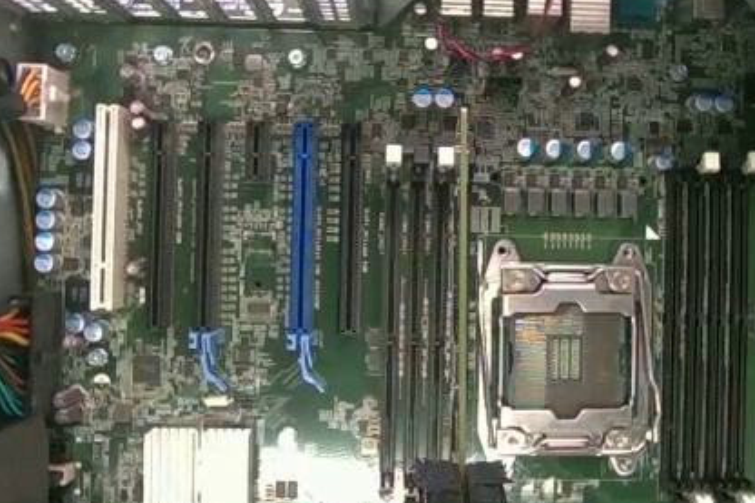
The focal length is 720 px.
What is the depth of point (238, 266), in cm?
31.2
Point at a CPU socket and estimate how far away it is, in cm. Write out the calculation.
Pixel: (567, 365)
Endpoints: (568, 455), (571, 263)
Size in pixels = √((571 − 568)² + (455 − 263)²) = 192 px
True size ≈ 8.4 cm
Depth = focal length × true size / size in pixels = 720 × 8.4 / 192 = 31.5 cm
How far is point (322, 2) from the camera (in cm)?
27.7
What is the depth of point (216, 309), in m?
0.310
